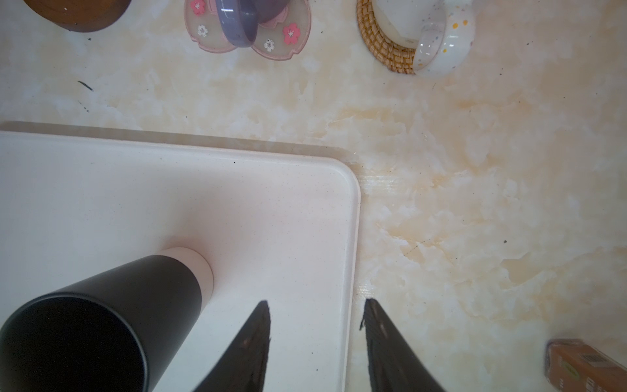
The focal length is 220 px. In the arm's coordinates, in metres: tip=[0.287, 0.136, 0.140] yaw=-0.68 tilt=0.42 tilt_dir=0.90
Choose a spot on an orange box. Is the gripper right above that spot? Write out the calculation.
Orange box: at (569, 364)
Going straight down, the gripper lands at: (316, 237)
Gap right in the picture: about 0.241 m
Gap up in the picture: about -0.109 m
Picture right, in the arm's axes = (cos(yaw), sin(yaw)) = (cos(-0.68), sin(-0.68)) = (0.778, -0.629)
Picture up, in the arm's axes = (-sin(yaw), cos(yaw)) = (0.629, 0.778)
Move = gap right * picture right + gap up * picture up = 0.241 * (0.778, -0.629) + (-0.109) * (0.629, 0.778) = (0.119, -0.236) m
New position = tip + move = (0.287, 0.136) + (0.119, -0.236) = (0.406, -0.100) m
Length of the move = sqrt(0.119^2 + (-0.236)^2) = 0.264 m
Lined up (within 0.02 m)? 0.264 >= 0.02, so no
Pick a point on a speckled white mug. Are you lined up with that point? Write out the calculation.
Speckled white mug: at (432, 26)
Going straight down, the gripper lands at: (316, 237)
Gap right in the picture: about 0.074 m
Gap up in the picture: about 0.146 m
Picture right, in the arm's axes = (cos(yaw), sin(yaw)) = (cos(-0.68), sin(-0.68)) = (0.778, -0.629)
Picture up, in the arm's axes = (-sin(yaw), cos(yaw)) = (0.629, 0.778)
Move = gap right * picture right + gap up * picture up = 0.074 * (0.778, -0.629) + 0.146 * (0.629, 0.778) = (0.149, 0.067) m
New position = tip + move = (0.287, 0.136) + (0.149, 0.067) = (0.436, 0.203) m
Length of the move = sqrt(0.149^2 + 0.067^2) = 0.163 m
Lined up (within 0.02 m)? 0.163 >= 0.02, so no
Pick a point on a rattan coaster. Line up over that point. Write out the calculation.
Rattan coaster: at (390, 53)
Going straight down, the gripper lands at: (316, 237)
Gap right in the picture: about 0.068 m
Gap up in the picture: about 0.163 m
Picture right, in the arm's axes = (cos(yaw), sin(yaw)) = (cos(-0.68), sin(-0.68)) = (0.778, -0.629)
Picture up, in the arm's axes = (-sin(yaw), cos(yaw)) = (0.629, 0.778)
Move = gap right * picture right + gap up * picture up = 0.068 * (0.778, -0.629) + 0.163 * (0.629, 0.778) = (0.155, 0.084) m
New position = tip + move = (0.287, 0.136) + (0.155, 0.084) = (0.442, 0.220) m
Length of the move = sqrt(0.155^2 + 0.084^2) = 0.176 m
Lined up before moving (within 0.02 m)? 0.176 >= 0.02, so no
